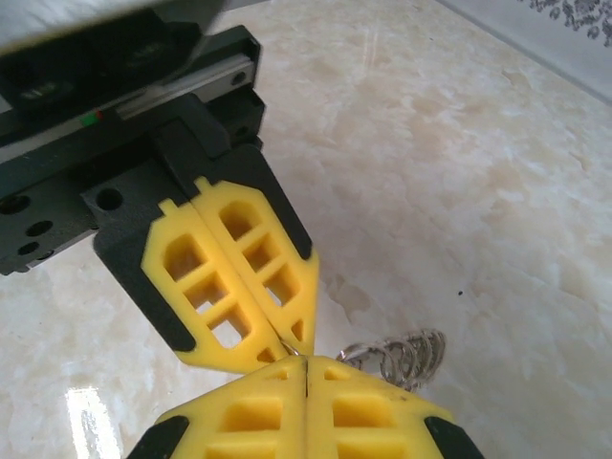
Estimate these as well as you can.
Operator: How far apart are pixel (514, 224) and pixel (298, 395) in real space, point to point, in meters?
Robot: The Euclidean distance from pixel (514, 224) to pixel (298, 395) measures 0.355m.
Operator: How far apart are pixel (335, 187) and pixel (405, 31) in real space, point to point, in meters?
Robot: The Euclidean distance from pixel (335, 187) to pixel (405, 31) measures 0.338m.
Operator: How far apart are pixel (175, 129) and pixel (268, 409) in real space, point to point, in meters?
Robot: The Euclidean distance from pixel (175, 129) to pixel (268, 409) measures 0.075m.
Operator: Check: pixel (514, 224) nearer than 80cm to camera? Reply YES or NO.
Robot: YES
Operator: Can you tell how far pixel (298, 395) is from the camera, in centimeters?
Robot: The estimated depth of pixel (298, 395) from the camera is 7.0cm.
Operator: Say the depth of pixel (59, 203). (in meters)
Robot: Pixel (59, 203) has a depth from the camera of 0.101m.
